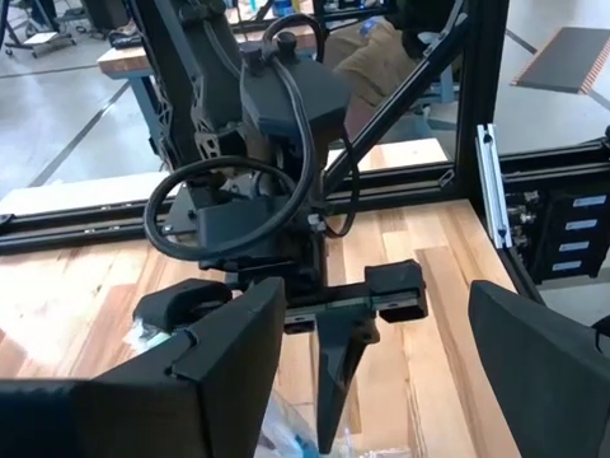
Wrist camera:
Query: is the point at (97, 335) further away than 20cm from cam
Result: yes
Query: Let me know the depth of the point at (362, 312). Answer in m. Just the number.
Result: 0.24
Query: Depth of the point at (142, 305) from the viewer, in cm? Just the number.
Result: 27
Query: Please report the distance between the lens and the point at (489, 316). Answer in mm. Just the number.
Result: 91
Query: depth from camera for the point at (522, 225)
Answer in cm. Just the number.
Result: 59
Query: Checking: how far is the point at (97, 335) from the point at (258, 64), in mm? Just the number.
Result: 373
